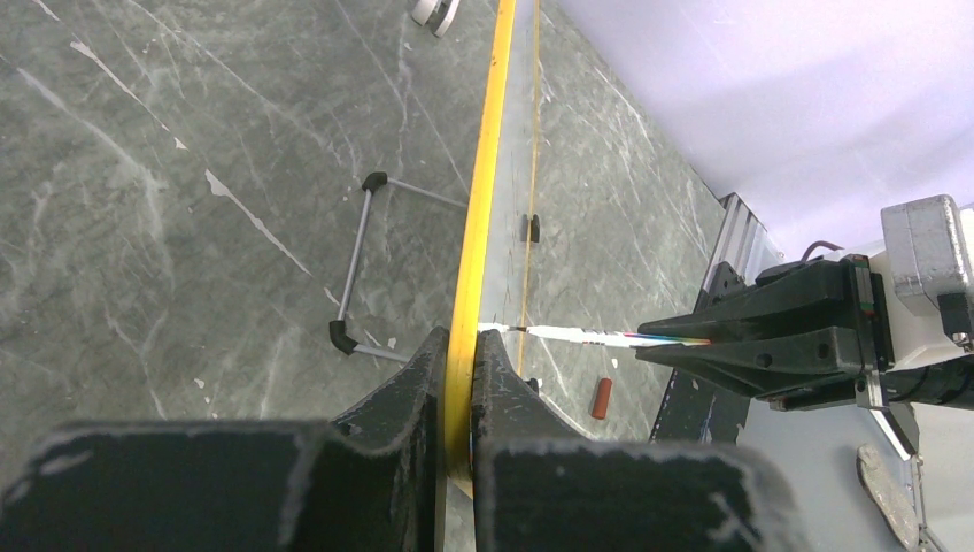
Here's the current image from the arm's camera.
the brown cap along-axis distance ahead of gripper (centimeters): 12.8
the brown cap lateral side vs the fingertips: right
